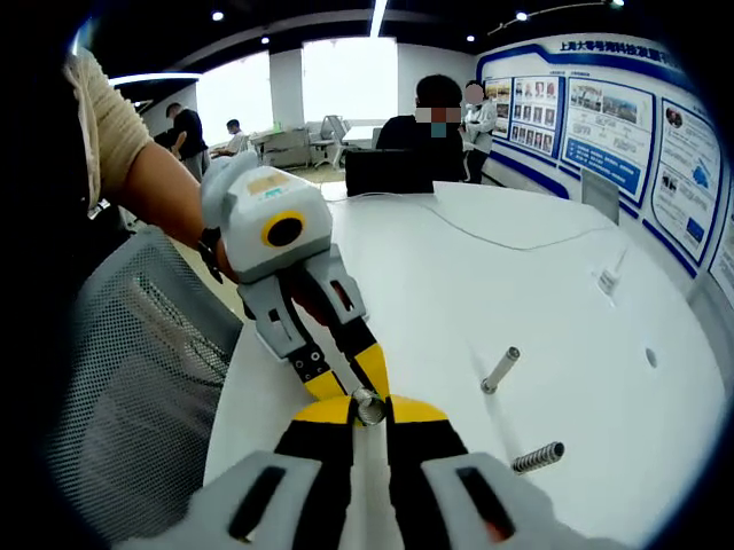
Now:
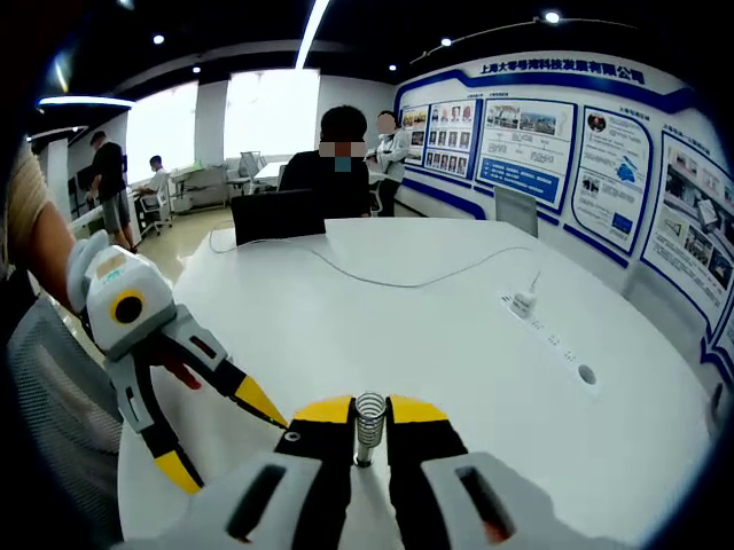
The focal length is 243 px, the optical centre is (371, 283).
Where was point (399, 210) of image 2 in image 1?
[486, 182]
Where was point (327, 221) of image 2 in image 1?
[435, 182]
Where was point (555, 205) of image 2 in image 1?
[636, 197]
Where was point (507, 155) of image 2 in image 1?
[591, 138]
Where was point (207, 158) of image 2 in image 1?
[286, 122]
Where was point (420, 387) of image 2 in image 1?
[531, 334]
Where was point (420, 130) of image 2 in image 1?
[504, 102]
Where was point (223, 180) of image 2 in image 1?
[305, 142]
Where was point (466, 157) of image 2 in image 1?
[551, 135]
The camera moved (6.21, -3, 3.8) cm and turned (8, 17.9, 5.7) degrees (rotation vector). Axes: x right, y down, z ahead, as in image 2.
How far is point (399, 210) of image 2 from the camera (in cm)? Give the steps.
In image 1: (486, 182)
Lens distortion: too large to triangulate
Depth by eye ~ 419.0 cm
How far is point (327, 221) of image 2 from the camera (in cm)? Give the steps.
In image 1: (435, 182)
Lens distortion: too large to triangulate
Depth by eye ~ 68.0 cm
